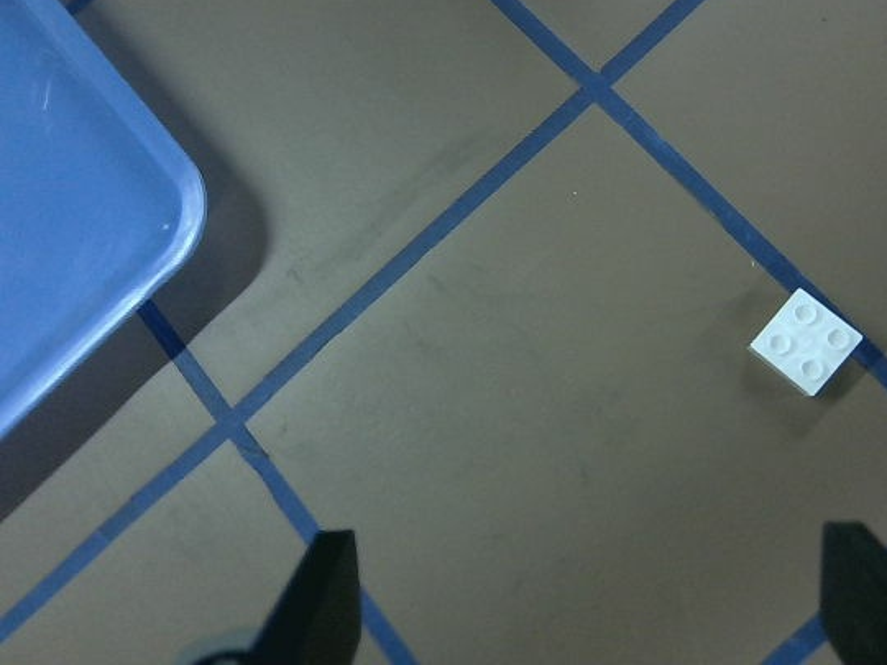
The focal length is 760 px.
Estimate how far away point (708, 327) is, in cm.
33.4
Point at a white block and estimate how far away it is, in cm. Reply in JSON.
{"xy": [805, 343], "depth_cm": 30.6}
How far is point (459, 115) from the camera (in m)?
0.372
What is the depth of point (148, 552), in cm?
36.1
